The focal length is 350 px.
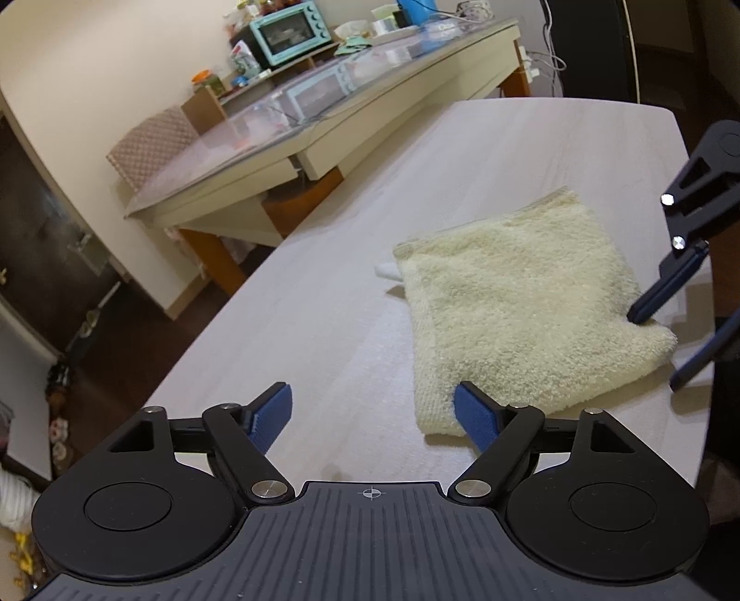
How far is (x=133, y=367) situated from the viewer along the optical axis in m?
1.581

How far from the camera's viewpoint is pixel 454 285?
0.203 m

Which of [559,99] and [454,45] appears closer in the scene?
[559,99]

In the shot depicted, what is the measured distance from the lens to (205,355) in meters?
0.290

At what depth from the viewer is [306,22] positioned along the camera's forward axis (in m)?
1.392

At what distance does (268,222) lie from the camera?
18.19 inches

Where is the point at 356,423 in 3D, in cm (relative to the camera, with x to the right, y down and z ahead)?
(-0.8, 6.7, 19.0)

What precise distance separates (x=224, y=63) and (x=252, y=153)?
168.3 cm

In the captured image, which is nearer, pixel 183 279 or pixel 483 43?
pixel 483 43

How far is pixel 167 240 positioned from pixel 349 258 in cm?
164.8

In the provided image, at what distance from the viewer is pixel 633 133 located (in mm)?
268

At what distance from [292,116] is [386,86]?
0.135 meters

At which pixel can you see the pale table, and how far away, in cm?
(324, 333), 24.9 cm

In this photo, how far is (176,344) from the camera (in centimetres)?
154.3

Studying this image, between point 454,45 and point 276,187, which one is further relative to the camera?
point 454,45

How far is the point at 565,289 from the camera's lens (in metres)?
0.170

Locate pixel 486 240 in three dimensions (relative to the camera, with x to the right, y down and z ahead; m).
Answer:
(0.077, -0.043, 0.218)

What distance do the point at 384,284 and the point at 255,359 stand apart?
0.117m
